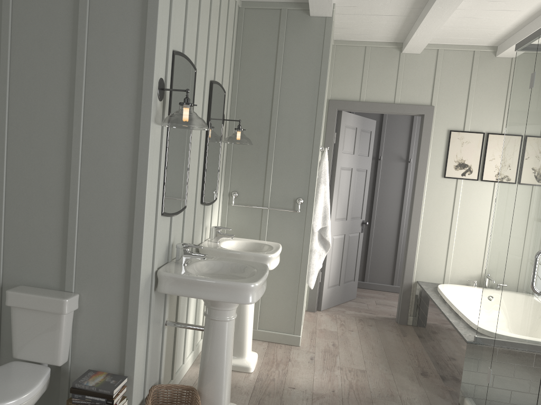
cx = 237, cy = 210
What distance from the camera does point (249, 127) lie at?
3852 millimetres

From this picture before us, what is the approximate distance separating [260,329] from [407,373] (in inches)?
47.4

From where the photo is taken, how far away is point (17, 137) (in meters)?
2.30

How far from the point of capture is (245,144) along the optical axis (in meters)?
3.71

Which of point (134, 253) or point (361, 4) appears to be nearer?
point (134, 253)

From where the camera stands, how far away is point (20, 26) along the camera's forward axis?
224 centimetres

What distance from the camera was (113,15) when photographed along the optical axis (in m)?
2.16

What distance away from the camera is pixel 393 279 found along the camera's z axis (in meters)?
6.01

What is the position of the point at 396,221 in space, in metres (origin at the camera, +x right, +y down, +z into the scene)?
(2.02, 0.15, 5.94)

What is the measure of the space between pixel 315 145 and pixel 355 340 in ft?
5.88

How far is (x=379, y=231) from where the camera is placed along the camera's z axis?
236 inches

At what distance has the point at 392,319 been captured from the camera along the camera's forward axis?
192 inches

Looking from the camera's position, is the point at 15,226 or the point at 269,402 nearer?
the point at 15,226

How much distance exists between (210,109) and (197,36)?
0.54m

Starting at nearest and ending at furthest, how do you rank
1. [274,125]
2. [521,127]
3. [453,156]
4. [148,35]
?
[148,35]
[521,127]
[274,125]
[453,156]

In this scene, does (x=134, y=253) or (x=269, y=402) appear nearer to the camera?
(x=134, y=253)

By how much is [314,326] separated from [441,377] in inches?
48.9

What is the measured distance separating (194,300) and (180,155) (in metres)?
1.20

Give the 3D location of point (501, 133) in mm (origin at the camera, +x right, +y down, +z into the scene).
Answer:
(2510, -725, 4441)

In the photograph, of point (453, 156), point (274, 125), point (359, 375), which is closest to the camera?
point (359, 375)

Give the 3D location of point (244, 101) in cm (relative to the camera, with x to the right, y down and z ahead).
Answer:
(6, -89, 384)

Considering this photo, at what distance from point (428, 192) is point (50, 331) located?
373cm

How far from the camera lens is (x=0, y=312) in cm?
239
